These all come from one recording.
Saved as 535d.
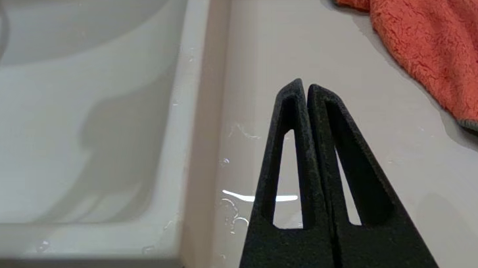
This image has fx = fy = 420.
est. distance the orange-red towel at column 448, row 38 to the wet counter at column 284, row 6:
12.6 cm
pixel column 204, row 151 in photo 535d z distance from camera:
24.1 cm
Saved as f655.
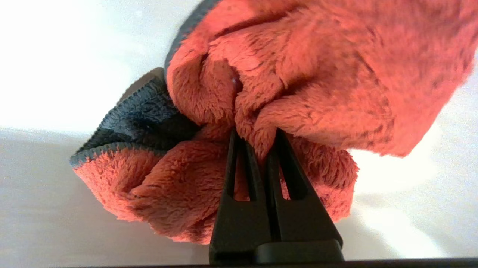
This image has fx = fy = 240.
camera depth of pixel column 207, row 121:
11.5 cm
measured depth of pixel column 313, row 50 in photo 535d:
30.4 cm
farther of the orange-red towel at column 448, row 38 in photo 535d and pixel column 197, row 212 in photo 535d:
the orange-red towel at column 448, row 38 in photo 535d
